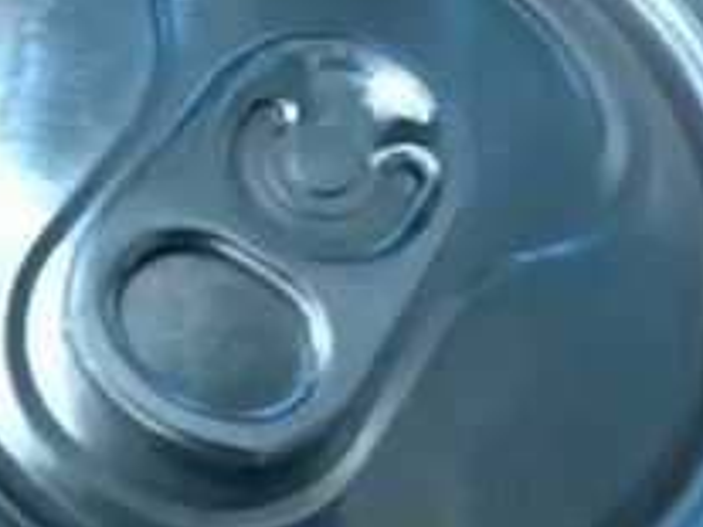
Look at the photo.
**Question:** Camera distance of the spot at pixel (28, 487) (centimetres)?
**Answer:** Close to 4.7 centimetres.

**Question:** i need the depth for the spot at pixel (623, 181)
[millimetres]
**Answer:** I'd say 63 millimetres.

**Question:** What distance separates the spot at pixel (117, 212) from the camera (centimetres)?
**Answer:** Looks like 5.2 centimetres.

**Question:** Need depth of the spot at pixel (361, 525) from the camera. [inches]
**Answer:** Close to 2.0 inches.

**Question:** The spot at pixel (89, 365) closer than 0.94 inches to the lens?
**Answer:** no

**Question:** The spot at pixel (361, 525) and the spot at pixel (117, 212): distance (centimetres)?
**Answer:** Somewhere around 1.9 centimetres.

